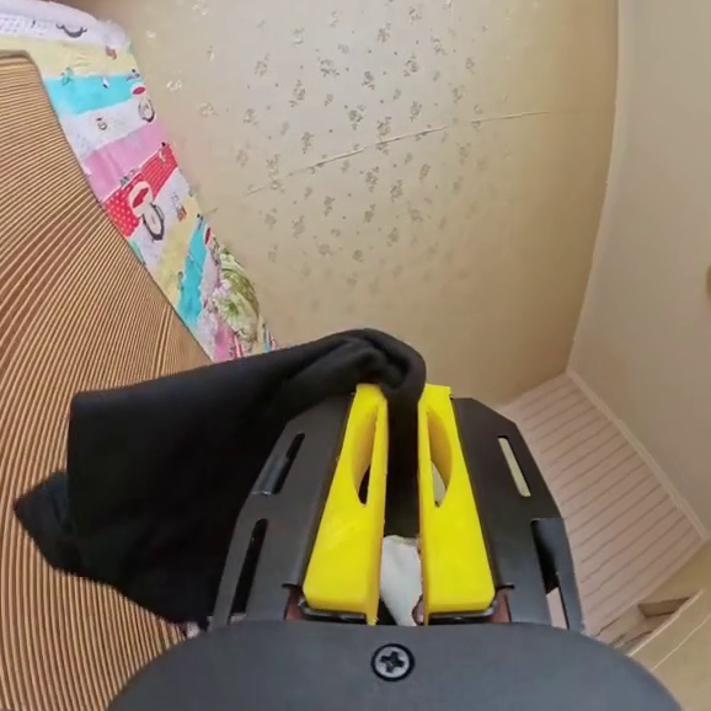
**Question:** What distance is point (265,229) from the camera at in m? Number only.
**Answer:** 1.81

**Question:** Please report the distance between the lens and point (299,251). Give it in m. Number only.
**Answer:** 1.94

**Question:** Order point (165,634) and point (486,270) by distance to the camera: which is closest?
**Answer:** point (165,634)

